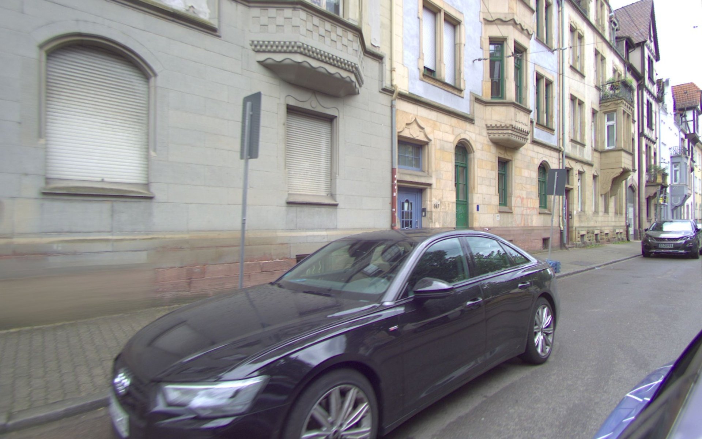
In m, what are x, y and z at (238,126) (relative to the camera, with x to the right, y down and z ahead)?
(-2.00, -1.59, 6.74)

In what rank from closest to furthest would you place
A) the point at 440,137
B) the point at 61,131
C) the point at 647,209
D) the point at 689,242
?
the point at 61,131 → the point at 440,137 → the point at 689,242 → the point at 647,209

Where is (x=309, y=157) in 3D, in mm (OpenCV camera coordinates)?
(-804, -1221, 8006)

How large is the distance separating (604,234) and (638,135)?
11361mm

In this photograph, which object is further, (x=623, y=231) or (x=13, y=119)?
(x=623, y=231)

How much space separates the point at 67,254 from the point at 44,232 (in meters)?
0.39

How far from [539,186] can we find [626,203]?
1307 centimetres

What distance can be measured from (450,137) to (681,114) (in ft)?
152

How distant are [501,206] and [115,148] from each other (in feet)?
40.1

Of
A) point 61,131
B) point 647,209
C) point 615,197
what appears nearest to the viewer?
point 61,131

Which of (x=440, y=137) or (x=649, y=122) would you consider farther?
(x=649, y=122)

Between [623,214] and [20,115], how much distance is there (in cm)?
2981

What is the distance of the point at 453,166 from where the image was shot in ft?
42.1

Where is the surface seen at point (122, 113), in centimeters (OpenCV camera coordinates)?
(-349, -153, 565)

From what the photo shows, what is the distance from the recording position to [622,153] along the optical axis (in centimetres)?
2055

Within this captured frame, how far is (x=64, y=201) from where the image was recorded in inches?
198

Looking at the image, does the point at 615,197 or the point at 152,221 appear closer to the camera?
the point at 152,221

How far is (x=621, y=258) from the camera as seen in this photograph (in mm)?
14175

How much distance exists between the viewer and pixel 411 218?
1041 centimetres

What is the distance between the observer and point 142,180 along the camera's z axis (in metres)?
5.86

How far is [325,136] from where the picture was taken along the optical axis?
27.1 feet

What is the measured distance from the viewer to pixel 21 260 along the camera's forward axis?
15.4 feet

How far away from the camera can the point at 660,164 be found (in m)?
28.3
